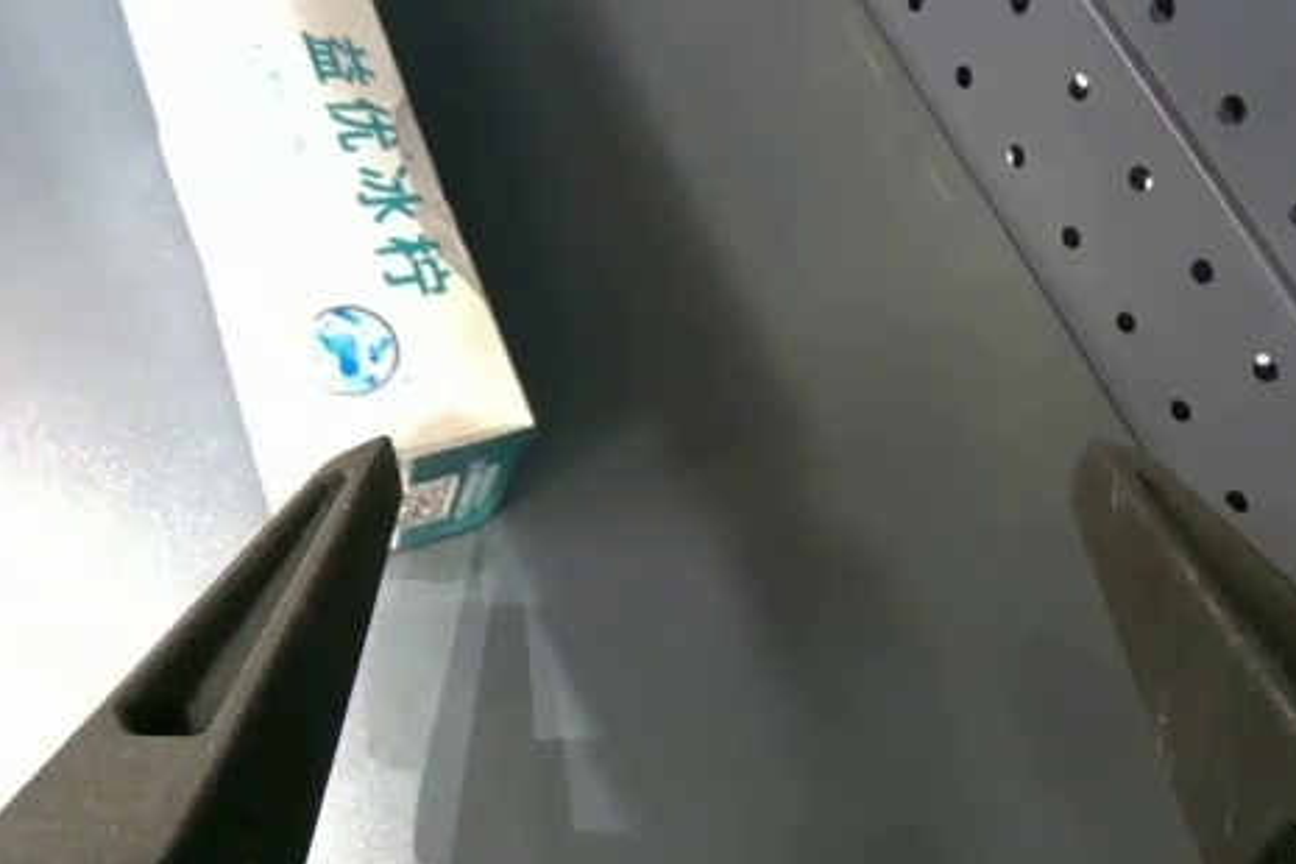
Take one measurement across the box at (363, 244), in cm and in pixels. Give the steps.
True size ≈ 4.2 cm
Opposite edges: (210, 291), (453, 218)
Size in the image = √((453 − 210)² + (291 − 218)²) = 254 px
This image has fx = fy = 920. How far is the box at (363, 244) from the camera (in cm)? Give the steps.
Depth = focal length × true size / size in the image = 920 × 4.2 / 254 = 15.2 cm
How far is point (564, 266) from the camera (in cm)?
21.5
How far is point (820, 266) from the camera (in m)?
0.228
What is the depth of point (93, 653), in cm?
17.0
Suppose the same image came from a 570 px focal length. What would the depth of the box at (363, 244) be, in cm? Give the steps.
Depth = focal length × true size / size in the image = 570 × 4.2 / 254 = 9.4 cm
